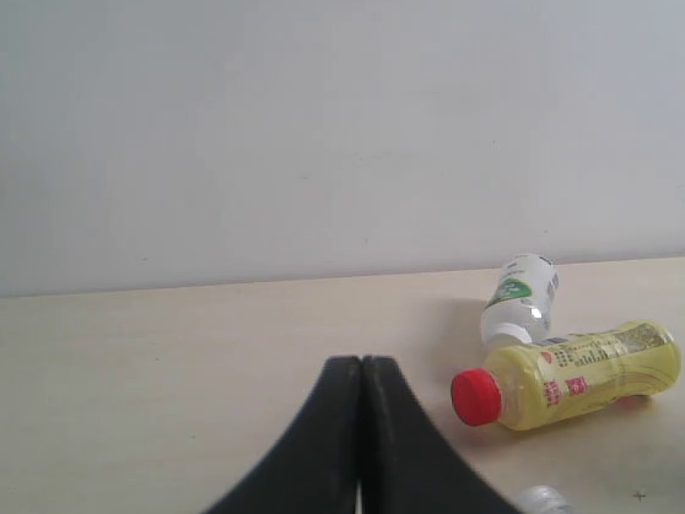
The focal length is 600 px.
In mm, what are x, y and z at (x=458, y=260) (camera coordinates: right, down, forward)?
(151, 5, 782)

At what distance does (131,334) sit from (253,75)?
0.284 m

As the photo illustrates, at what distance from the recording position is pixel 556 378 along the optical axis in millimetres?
450

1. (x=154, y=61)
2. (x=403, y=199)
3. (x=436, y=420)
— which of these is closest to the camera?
(x=436, y=420)

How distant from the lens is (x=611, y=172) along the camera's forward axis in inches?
30.76

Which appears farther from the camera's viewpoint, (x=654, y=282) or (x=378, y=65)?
(x=654, y=282)

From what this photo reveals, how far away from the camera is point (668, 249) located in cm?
86.7

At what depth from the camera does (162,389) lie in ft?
1.669

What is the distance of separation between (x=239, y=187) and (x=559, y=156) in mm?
397

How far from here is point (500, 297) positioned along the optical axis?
56.1cm

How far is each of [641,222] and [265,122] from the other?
540 millimetres

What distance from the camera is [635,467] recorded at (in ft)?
1.448

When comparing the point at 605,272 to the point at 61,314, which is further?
the point at 605,272

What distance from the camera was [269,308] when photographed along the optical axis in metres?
0.647

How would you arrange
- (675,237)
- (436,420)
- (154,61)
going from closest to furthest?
(436,420), (154,61), (675,237)

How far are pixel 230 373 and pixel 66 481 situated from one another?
0.154m

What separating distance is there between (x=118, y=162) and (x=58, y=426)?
0.276 m

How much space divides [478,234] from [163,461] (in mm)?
484

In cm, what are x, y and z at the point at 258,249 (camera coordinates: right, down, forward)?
(-9.8, -0.9, 70.5)

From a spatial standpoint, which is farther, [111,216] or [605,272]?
[605,272]

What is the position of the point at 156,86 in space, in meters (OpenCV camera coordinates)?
(-0.184, -0.169, 0.602)

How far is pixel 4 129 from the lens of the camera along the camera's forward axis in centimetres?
58.9

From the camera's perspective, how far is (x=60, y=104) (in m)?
0.590
